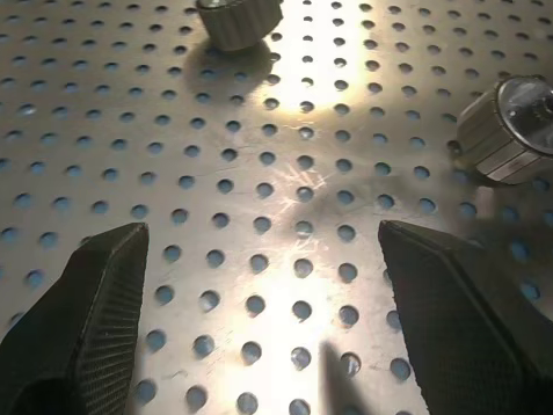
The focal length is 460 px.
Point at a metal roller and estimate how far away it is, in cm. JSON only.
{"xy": [521, 130], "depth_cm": 15.1}
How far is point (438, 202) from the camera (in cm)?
16.0
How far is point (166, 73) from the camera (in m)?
0.195
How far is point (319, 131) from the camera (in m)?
0.178
